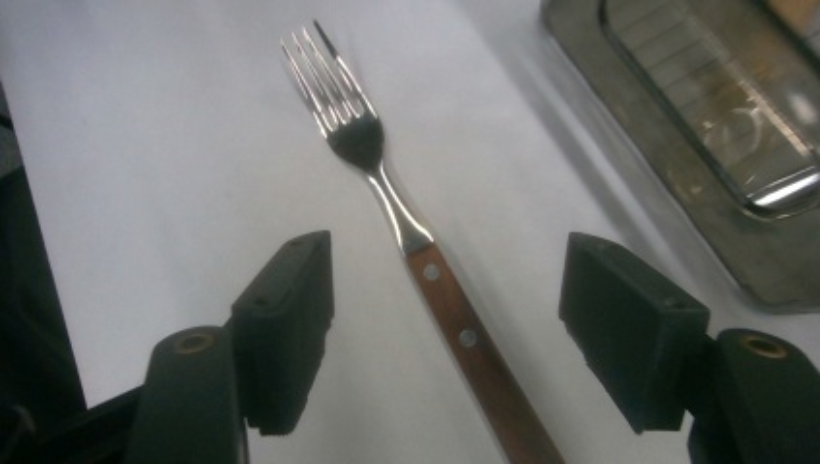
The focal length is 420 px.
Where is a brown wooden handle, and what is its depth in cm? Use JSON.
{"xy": [523, 435], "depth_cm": 14.7}
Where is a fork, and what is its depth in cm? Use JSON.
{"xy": [337, 101], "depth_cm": 18.7}
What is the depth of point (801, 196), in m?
0.15
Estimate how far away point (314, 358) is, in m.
0.09
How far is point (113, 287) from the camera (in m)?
0.18
